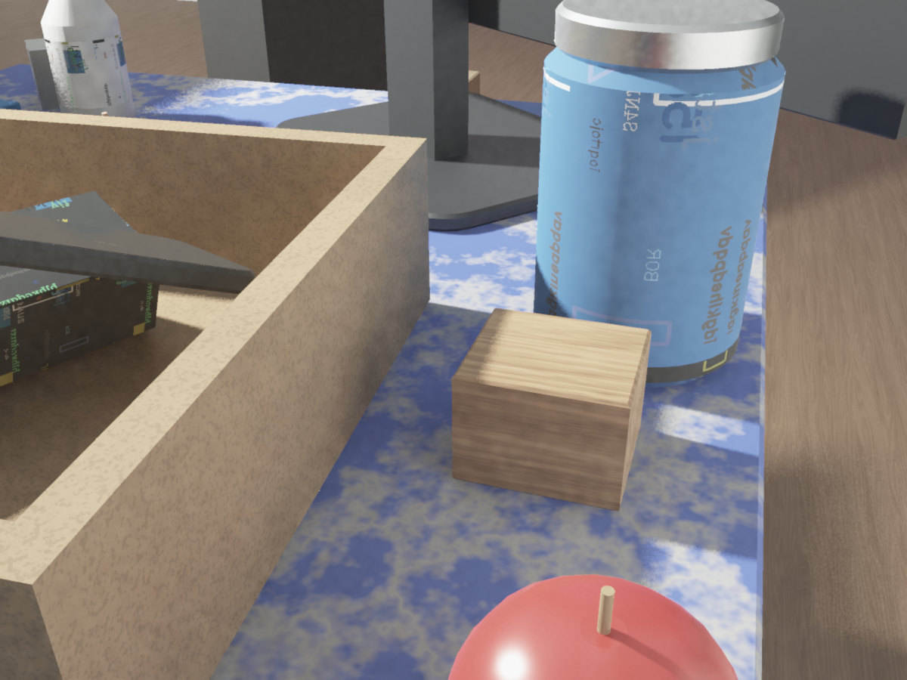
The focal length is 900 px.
What's the straight distance from the jar seen at 657,170 over to the block seen at 550,406? 8.9cm
Tell me the distance between the camera and the jar seen at 657,170. 30.0cm
Would the block seen at 550,406 be farther from the viewpoint than the surface at 447,98? Return a boolean. false
Distance from the surface at 479,134 to the surface at 458,639? 42.1cm
Depth estimate for the surface at 883,341, please. 175.9cm
please estimate depth for the surface at 479,134 60.2cm
Which one is closer up, the surface at 306,189 or the surface at 856,224? the surface at 306,189
Can you tell how far the surface at 458,639 is from the camera? 24.2cm
